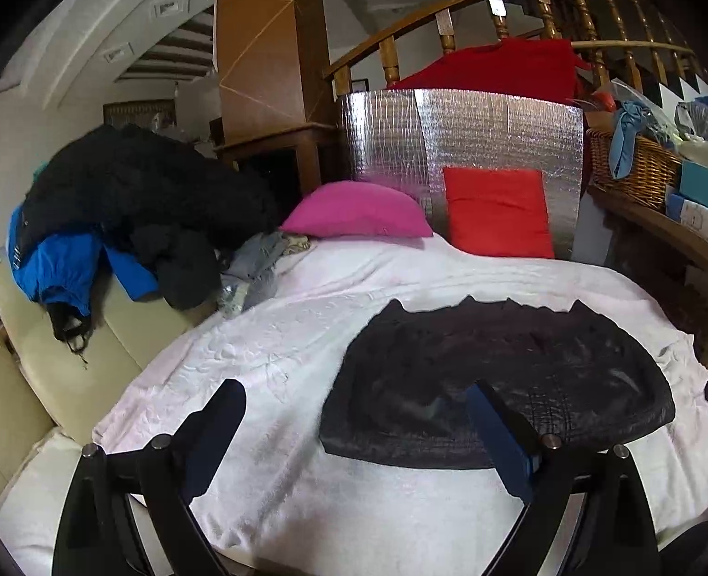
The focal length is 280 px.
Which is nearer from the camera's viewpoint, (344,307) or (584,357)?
(584,357)

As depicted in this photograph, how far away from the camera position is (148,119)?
3.04 meters

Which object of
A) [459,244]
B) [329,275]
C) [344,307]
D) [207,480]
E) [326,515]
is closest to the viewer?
[207,480]

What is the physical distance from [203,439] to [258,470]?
285mm

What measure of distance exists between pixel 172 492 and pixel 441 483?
30.1 cm

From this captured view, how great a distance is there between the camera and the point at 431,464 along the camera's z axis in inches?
9.91

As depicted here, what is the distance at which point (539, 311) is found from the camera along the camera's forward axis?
1.528 ft

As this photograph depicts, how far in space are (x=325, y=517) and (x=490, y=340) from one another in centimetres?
32.1

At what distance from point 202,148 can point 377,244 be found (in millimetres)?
4892

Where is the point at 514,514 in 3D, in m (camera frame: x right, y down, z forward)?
(0.174, 0.239, 0.193)

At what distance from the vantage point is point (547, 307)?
1.547ft

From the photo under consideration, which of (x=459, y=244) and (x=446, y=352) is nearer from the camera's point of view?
(x=446, y=352)

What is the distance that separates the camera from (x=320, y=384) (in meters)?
0.41

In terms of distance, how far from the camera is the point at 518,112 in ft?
2.61

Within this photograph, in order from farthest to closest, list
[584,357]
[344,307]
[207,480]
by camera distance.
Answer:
1. [344,307]
2. [584,357]
3. [207,480]

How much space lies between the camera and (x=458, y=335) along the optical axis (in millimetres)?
395

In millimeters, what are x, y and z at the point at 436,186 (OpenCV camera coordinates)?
(329, -407, 1051)

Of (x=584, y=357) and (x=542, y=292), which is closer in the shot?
(x=584, y=357)

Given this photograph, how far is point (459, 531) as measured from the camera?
19.4 cm

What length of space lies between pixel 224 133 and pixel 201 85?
15.443ft

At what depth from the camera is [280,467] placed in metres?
0.29

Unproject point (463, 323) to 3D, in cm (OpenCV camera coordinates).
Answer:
(18.1, 5.7, 44.1)

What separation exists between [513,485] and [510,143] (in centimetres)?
116.6
